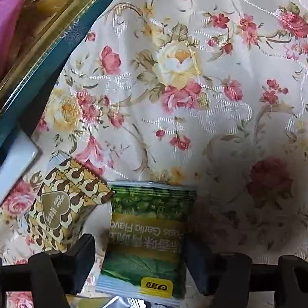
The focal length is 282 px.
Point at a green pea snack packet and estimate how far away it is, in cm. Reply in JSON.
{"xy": [147, 237], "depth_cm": 15.9}
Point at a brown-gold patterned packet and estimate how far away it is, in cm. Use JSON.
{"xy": [62, 211], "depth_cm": 16.9}
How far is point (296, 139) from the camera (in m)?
0.146
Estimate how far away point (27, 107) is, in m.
0.170
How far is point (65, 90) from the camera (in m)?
0.169
